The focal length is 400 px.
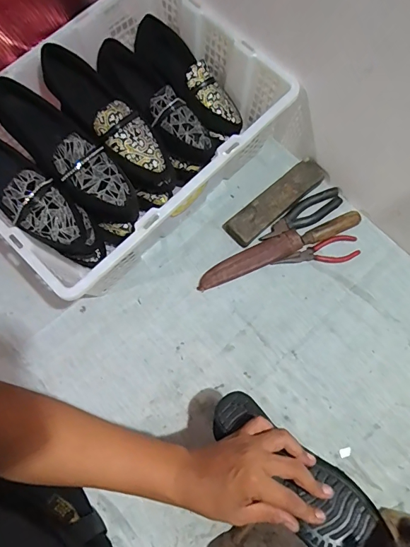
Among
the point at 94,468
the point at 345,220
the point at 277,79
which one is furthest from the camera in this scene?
the point at 345,220

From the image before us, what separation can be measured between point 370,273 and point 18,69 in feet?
2.23

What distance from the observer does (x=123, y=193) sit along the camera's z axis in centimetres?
59.4

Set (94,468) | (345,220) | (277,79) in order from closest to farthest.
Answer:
(94,468) < (277,79) < (345,220)

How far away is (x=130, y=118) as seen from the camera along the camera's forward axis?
61.2 cm

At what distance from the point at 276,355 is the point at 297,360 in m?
0.04

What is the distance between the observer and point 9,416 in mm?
376

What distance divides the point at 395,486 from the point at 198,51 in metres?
0.80

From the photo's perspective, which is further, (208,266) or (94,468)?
(208,266)

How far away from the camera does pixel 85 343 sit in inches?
26.47

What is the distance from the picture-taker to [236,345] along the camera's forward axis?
67.1 cm

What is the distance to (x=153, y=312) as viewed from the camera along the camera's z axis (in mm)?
688

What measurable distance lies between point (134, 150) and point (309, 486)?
1.652 ft

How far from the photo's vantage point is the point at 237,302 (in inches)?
27.12

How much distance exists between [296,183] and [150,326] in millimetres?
363

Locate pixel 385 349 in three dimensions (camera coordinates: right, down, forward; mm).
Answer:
(307, 129, 675)

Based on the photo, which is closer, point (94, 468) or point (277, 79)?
point (94, 468)

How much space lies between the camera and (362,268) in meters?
0.71

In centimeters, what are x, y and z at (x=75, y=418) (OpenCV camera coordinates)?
(-13.7, 15.3, 42.0)

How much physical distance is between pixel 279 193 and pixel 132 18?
41.5 cm

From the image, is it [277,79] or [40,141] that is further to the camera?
[40,141]

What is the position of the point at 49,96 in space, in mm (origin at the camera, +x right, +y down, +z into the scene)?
(-266, -304, 682)

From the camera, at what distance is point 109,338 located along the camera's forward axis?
0.68 meters
